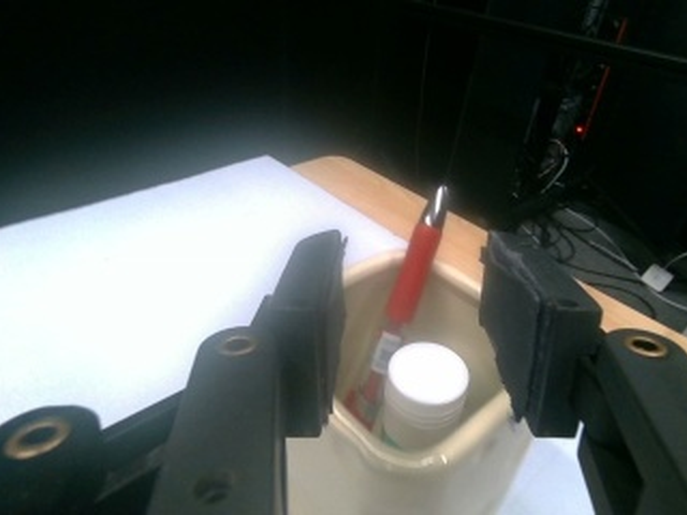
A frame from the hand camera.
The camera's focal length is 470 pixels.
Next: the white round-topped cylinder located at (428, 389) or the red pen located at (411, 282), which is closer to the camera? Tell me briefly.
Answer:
The white round-topped cylinder is closer to the camera.
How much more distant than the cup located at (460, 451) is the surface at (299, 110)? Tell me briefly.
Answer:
About 113.8 cm.
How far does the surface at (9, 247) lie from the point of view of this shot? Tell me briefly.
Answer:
I'd say 36.7 cm.
